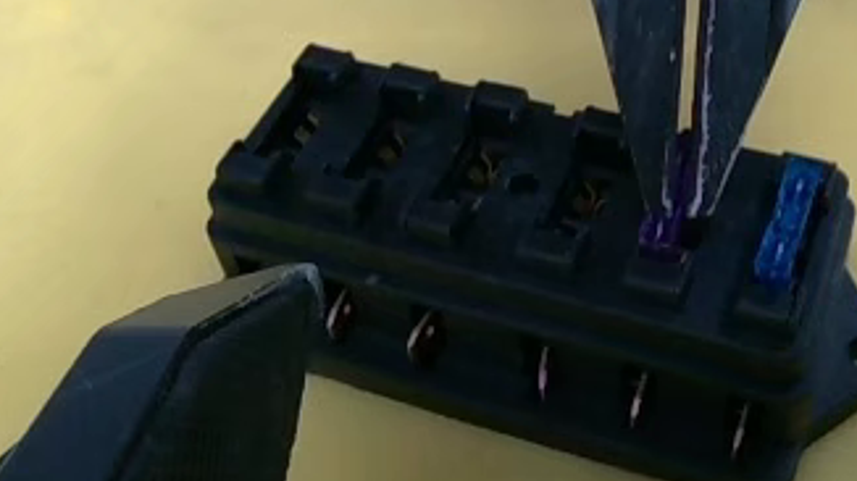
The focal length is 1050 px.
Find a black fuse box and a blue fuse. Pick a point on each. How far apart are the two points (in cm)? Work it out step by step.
Black fuse box: at (466, 219), depth: about 14.7 cm
Blue fuse: at (800, 180), depth: about 14.2 cm
Offset in the image plane: about 4.6 cm
Depth offset = 14.7 - 14.2 = 0.5 cm
Total distance = sqrt(offset in the image plane^2 + depth offset^2) = sqrt(4.6^2 + 0.5^2) = 4.6 cm
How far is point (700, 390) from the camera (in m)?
0.139
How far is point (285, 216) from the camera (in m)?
0.151
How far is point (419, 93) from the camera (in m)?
0.163
